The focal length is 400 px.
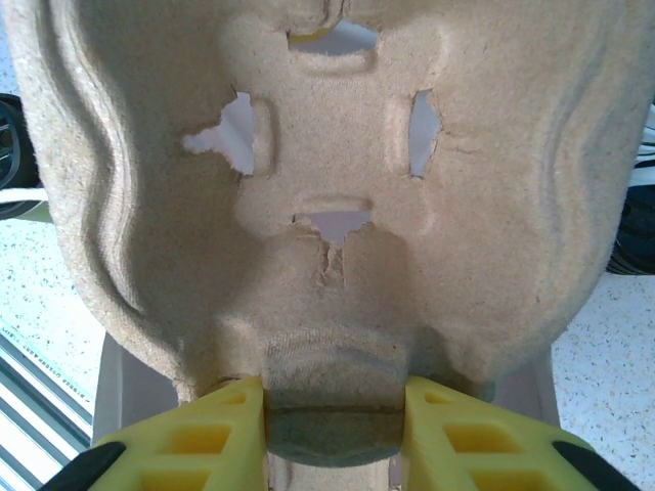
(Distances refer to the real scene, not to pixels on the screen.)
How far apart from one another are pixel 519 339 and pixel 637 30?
0.188 ft

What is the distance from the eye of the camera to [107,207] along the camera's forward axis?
72mm

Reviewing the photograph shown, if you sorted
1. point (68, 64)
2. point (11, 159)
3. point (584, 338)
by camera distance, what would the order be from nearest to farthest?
point (68, 64) → point (11, 159) → point (584, 338)

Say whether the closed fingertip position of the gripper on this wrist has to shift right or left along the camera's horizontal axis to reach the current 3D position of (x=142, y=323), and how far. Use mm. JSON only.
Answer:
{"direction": "left", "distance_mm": 38}

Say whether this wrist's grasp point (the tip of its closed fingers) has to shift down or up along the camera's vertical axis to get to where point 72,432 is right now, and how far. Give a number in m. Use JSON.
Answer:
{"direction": "down", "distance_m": 0.129}

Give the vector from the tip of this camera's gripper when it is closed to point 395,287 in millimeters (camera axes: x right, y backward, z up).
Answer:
(15, -4, 25)

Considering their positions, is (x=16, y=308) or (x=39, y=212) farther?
(x=16, y=308)

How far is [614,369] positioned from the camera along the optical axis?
0.346 meters

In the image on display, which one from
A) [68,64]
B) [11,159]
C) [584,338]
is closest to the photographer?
[68,64]

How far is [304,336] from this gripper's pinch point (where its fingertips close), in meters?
0.021

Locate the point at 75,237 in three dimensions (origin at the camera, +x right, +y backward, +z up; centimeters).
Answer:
(-4.5, -7.1, 0.2)

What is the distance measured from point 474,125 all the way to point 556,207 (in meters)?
0.027

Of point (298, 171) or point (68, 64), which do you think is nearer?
point (68, 64)

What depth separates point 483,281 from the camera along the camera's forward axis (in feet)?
0.293

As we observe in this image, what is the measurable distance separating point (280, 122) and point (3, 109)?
26.7 cm

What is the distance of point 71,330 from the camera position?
0.365 m

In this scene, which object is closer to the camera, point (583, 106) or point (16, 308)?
point (583, 106)

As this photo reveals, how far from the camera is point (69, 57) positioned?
0.063 m

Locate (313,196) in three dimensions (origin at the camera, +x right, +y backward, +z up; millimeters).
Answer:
(-4, -112, 15)

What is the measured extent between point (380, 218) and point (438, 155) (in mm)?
23

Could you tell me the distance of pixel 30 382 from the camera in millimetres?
360

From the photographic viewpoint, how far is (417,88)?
0.103 meters

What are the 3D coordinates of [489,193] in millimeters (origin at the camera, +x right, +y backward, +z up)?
(35, -87, 12)

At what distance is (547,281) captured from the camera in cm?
7.8

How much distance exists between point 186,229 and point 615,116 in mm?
86

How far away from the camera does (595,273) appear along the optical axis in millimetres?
75

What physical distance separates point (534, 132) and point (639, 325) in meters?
0.373
